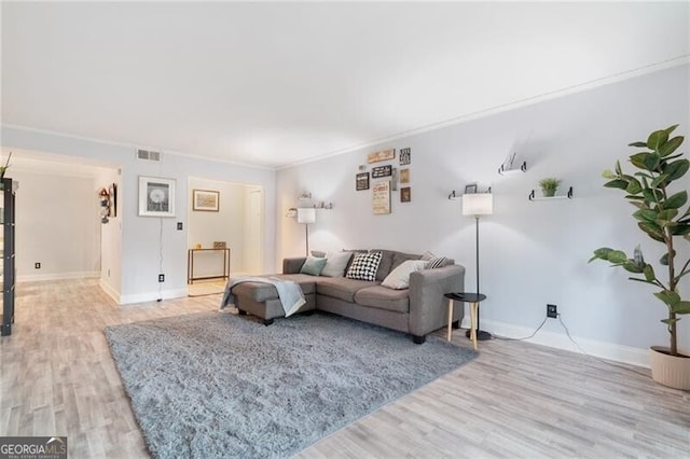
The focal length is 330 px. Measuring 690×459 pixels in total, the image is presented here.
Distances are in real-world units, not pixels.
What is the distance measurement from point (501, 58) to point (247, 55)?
1.88 m

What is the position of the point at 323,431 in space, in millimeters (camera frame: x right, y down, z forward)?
(-111, 1072, 1750)

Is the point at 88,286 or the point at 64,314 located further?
the point at 88,286

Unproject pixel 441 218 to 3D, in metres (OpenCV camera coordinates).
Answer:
(1.15, -0.13, 3.92)

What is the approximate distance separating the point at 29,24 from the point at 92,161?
10.1ft

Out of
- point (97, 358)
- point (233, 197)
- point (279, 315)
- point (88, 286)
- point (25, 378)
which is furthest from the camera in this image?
point (233, 197)

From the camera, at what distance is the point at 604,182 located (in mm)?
2824

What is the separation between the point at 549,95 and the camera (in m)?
3.10

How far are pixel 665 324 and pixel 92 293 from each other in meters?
7.31

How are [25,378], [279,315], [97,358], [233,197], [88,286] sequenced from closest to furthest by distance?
[25,378] < [97,358] < [279,315] < [88,286] < [233,197]

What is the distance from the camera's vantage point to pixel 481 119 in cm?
359

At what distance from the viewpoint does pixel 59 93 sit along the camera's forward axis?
121 inches

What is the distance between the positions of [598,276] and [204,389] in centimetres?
326

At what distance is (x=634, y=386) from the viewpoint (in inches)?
90.9

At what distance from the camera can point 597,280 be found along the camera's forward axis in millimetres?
2854

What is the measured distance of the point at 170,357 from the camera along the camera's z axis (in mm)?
2740

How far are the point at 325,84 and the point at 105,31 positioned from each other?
156cm

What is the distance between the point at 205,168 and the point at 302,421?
15.9ft

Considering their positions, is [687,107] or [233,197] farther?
[233,197]

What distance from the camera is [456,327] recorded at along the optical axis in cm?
366

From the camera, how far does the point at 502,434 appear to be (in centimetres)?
175

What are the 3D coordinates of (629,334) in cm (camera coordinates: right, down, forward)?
(233, 86, 271)

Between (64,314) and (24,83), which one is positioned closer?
(24,83)
